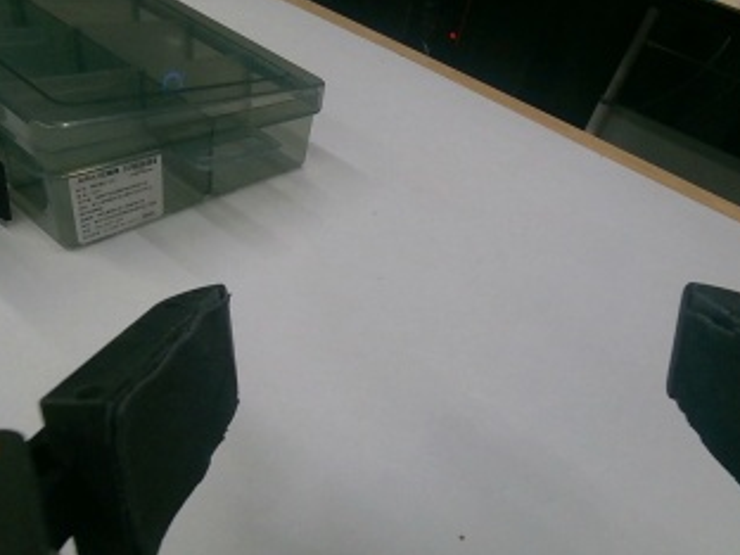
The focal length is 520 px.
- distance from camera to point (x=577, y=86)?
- 62.6 in
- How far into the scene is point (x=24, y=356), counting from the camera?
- 6.3 in
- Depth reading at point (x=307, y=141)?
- 10.5 in
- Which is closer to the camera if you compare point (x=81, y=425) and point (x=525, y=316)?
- Point (x=81, y=425)
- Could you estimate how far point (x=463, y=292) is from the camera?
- 9.0 in
